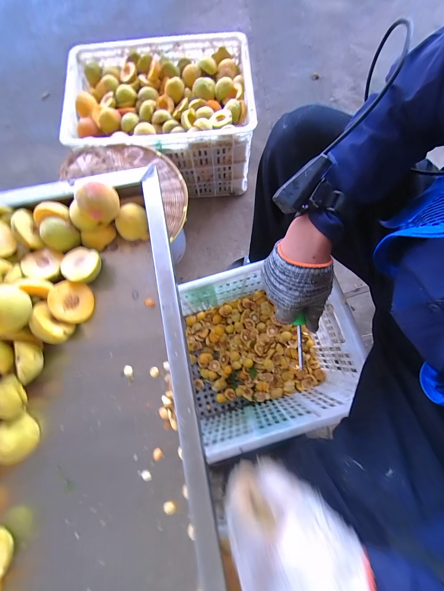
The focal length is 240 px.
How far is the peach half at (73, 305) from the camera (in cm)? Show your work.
Edges: (46, 302), (94, 302)
Real size ~ 7.6 cm
Size in the image = 94 - 46 = 48 px
Distance = focal length * real size / size in the image = 240 * 7.6 / 48 = 38.0 cm
